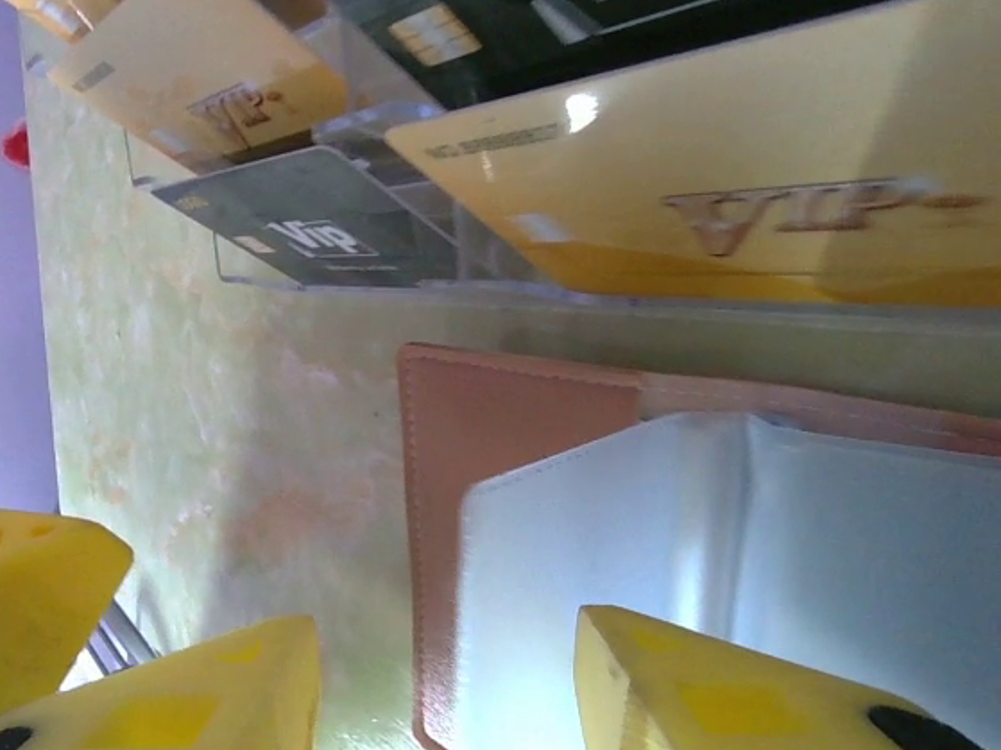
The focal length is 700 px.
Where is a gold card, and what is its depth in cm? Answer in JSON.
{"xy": [190, 65], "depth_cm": 12.6}
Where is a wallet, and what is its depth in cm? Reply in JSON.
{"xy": [486, 414], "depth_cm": 14.4}
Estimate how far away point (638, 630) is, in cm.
8.1
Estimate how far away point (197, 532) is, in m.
0.32
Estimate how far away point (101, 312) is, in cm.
39.6
